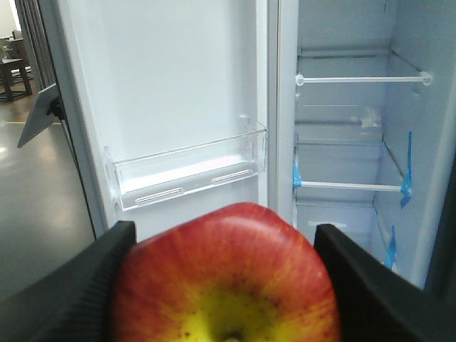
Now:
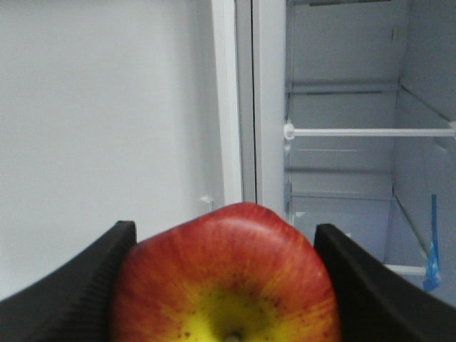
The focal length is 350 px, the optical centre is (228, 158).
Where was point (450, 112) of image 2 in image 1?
[421, 64]
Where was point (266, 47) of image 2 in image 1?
[286, 12]
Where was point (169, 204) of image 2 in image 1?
[220, 119]
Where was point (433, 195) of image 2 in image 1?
[409, 131]
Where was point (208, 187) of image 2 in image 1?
[245, 109]
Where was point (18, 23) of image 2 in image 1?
out of view
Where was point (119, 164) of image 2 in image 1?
[191, 88]
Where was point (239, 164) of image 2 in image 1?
[267, 93]
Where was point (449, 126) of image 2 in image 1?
[420, 75]
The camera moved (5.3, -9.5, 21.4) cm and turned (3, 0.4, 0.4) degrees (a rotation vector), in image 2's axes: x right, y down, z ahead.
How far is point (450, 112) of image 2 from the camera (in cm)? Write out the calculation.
In image 1: (421, 64)
Lens distortion: small
With the camera's turn undone = (421, 64) rotated by (-3, -0.4, -0.4) degrees = (415, 82)
Shift in x = 415 − 450 = -35 px
Pixels from centre = 415 − 228 = 187 px
Depth = (focal length × move right − pixels from centre × move ahead) ÷ shift = (350 × 5.3 − 187 × 21.4) ÷ (-35) = (1855 − 4001.8) ÷ (-35) = -2146.8 ÷ (-35) = 61.3 cm
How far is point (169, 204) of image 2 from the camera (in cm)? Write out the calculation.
In image 1: (220, 119)
Lens distortion: small
With the camera's turn undone = (220, 119) rotated by (-3, -0.4, -0.4) degrees = (217, 138)
Shift in y = 138 − 204 = -66 px
Pixels from centre = 138 − 158 = -20 px
Depth = (focal length × move down − pixels from centre × move ahead) ÷ shift = (350 × (-9.5) − (-20) × 21.4) ÷ (-66) = (-3325 − (-428)) ÷ (-66) = -2897 ÷ (-66) = 43.9 cm
